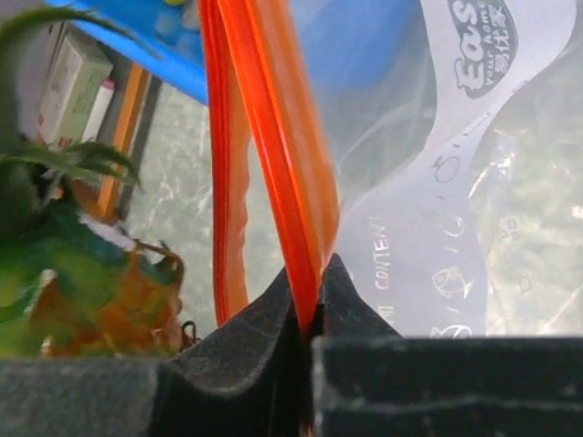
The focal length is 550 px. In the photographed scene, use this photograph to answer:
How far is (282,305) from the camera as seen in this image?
109 millimetres

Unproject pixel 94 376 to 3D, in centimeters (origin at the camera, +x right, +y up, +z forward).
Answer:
(-1.2, -1.0, 3.6)

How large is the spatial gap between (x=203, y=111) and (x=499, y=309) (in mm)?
314

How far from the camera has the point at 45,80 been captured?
0.607m

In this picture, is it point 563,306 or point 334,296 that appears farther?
point 563,306

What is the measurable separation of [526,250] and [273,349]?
0.266m

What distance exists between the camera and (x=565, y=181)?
0.970 ft

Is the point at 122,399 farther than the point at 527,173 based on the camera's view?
No

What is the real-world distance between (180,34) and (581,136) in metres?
0.306

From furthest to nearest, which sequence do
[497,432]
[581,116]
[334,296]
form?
[581,116]
[334,296]
[497,432]

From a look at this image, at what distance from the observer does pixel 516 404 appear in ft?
0.105

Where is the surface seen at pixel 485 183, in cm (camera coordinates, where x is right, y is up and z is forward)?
(11.9, 2.1, 32.8)

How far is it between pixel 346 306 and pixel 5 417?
0.076 m

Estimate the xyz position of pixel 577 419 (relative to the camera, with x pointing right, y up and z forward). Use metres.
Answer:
(0.017, -0.012, 0.031)

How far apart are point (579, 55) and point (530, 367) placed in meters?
0.309

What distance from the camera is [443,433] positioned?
0.032 meters

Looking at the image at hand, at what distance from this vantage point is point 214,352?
87 mm

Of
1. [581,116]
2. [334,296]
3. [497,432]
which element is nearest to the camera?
[497,432]

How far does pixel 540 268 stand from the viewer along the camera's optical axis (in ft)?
1.007

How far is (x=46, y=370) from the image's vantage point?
0.121ft

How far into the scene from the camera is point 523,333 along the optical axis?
0.316 m

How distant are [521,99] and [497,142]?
0.094 feet
